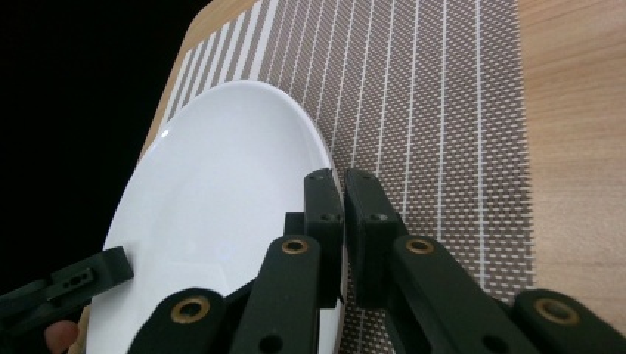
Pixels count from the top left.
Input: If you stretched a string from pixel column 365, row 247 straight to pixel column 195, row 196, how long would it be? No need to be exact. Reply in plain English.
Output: Between pixel column 365, row 247 and pixel column 195, row 196, the distance is 16 centimetres.
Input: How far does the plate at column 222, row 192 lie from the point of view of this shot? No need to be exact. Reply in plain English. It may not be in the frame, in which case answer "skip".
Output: Along the camera's viewing axis, the plate at column 222, row 192 is 19 centimetres out.
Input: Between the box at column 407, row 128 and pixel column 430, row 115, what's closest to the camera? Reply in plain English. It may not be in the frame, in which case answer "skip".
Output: skip
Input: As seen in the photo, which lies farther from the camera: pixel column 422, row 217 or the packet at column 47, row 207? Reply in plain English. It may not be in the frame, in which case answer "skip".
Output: skip
